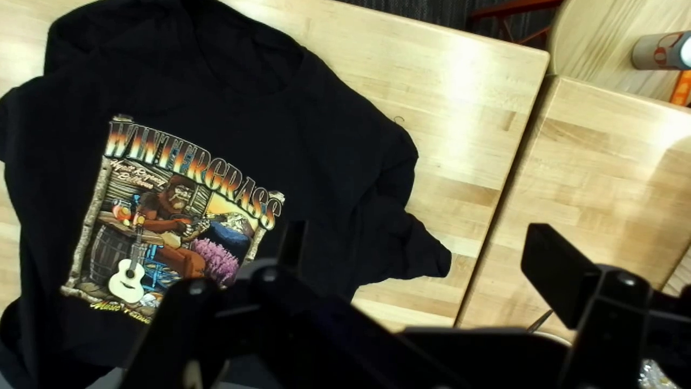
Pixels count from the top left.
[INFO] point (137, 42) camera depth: 19.3 inches
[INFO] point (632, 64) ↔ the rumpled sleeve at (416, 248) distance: 25.2 inches
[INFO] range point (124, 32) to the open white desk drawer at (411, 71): No open white desk drawer visible
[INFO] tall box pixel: Not found
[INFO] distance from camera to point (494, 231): 22.1 inches
